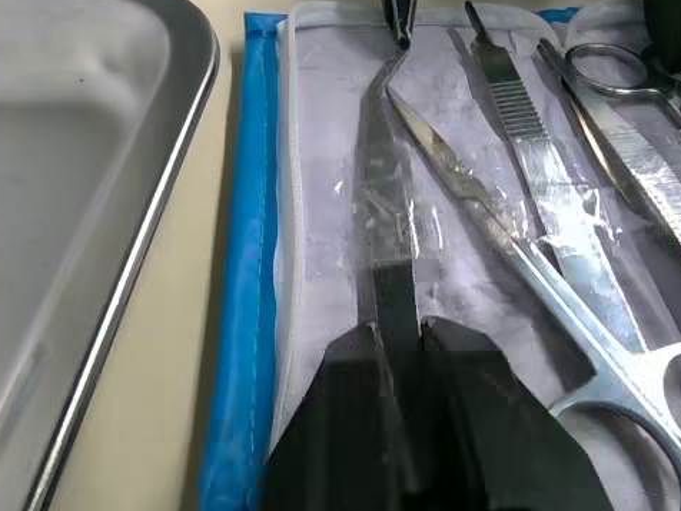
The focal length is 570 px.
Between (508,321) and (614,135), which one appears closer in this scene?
(508,321)

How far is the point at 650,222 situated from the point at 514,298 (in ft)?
0.134

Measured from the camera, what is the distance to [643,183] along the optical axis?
0.429 feet

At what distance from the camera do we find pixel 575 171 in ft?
0.452

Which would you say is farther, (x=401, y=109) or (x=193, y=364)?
(x=401, y=109)

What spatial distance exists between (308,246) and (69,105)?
102 mm

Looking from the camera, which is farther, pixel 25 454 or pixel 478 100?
pixel 478 100

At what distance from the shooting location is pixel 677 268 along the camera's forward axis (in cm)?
11.7

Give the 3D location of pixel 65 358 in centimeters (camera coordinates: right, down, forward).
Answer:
(-4.7, 1.8, 9.6)

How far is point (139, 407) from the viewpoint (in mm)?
105

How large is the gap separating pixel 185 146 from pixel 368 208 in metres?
0.045

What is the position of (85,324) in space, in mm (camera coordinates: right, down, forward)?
(-46, 12, 100)

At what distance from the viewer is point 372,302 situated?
0.108 m

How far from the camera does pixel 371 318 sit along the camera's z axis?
0.106 metres

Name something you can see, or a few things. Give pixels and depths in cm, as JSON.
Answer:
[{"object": "slim bent metal instrument", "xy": [391, 169], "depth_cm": 13.5}]

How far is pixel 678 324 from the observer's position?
0.359 ft

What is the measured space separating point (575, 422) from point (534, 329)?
2.0 centimetres

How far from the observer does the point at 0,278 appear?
130 millimetres
